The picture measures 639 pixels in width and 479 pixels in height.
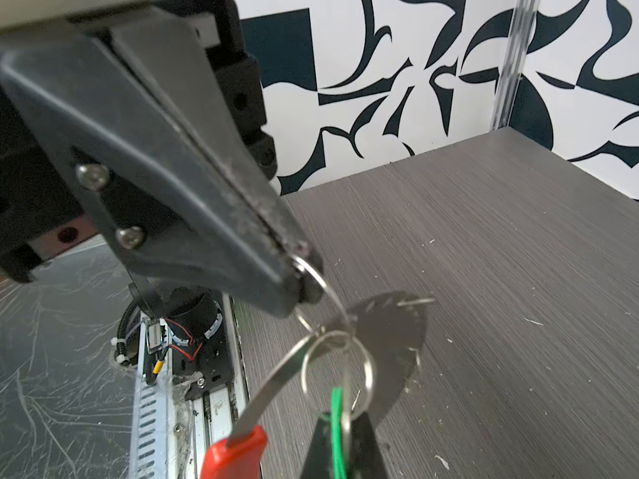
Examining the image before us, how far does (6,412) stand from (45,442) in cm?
8.1

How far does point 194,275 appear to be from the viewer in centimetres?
10.1

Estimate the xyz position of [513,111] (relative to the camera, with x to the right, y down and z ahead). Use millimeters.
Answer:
(487, -302, 813)

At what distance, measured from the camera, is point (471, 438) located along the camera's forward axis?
1.147 feet

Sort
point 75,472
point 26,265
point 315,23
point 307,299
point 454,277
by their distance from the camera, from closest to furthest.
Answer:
point 307,299
point 26,265
point 75,472
point 454,277
point 315,23

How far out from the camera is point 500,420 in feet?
1.173

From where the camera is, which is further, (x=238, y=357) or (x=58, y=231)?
(x=238, y=357)

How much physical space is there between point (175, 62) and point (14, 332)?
2.034 ft

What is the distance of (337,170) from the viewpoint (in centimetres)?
79.9

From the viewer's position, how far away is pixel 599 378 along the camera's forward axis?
37.2 centimetres

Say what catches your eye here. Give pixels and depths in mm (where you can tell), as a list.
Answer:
- grey tabletop (561, 348): 403 mm
- small split ring (371, 369)
- keyring (272, 382)

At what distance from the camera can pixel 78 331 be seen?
515 millimetres

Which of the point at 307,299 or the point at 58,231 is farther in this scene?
the point at 58,231

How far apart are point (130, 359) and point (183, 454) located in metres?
0.151

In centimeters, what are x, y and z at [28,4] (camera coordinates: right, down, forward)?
(-7.7, -5.9, 9.5)

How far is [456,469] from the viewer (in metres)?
0.333

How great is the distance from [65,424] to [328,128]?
0.615 meters

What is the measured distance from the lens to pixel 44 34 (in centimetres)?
8.9
